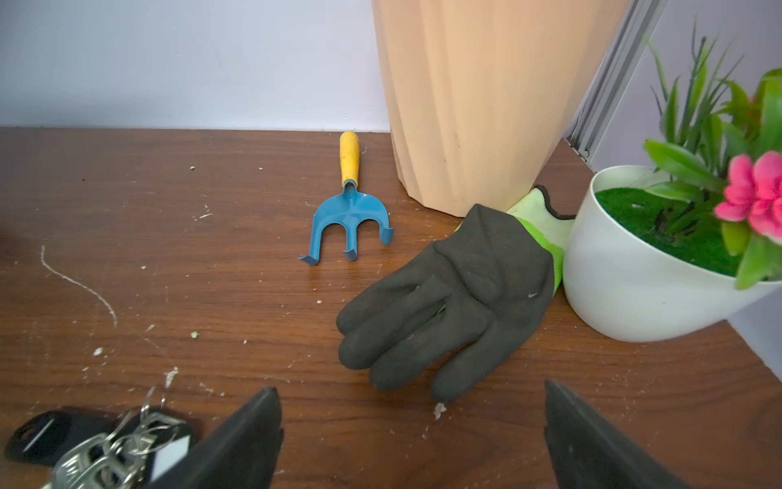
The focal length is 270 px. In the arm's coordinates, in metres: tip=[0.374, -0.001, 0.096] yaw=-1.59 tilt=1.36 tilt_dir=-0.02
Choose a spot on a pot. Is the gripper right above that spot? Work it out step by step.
Pot: at (639, 294)
Going straight down, the gripper lands at: (395, 473)
Gap right in the image ≈ 0.143 m
Gap up in the image ≈ 0.068 m
Image right, in the arm's axes = (cos(yaw), sin(yaw)) = (cos(-1.59), sin(-1.59)) = (-0.019, -1.000)
Image up, in the arm's axes = (-sin(yaw), cos(yaw)) = (1.000, -0.019)
Move = gap right * image right + gap up * image up = 0.143 * (-0.019, -1.000) + 0.068 * (1.000, -0.019) = (0.065, -0.144) m
New position = tip + move = (0.374, -0.001) + (0.065, -0.144) = (0.439, -0.145) m
Length of the move = sqrt(0.065^2 + (-0.144)^2) = 0.158 m
Lined up (within 0.02 m)? 0.158 >= 0.02, so no
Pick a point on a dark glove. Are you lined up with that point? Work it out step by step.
Dark glove: at (465, 299)
Going straight down, the gripper lands at: (395, 473)
Gap right in the image ≈ 0.049 m
Gap up in the image ≈ 0.089 m
Image right, in the arm's axes = (cos(yaw), sin(yaw)) = (cos(-1.59), sin(-1.59)) = (-0.019, -1.000)
Image up, in the arm's axes = (-sin(yaw), cos(yaw)) = (1.000, -0.019)
Move = gap right * image right + gap up * image up = 0.049 * (-0.019, -1.000) + 0.089 * (1.000, -0.019) = (0.088, -0.051) m
New position = tip + move = (0.374, -0.001) + (0.088, -0.051) = (0.462, -0.052) m
Length of the move = sqrt(0.088^2 + (-0.051)^2) = 0.102 m
Lined up (within 0.02 m)? 0.102 >= 0.02, so no
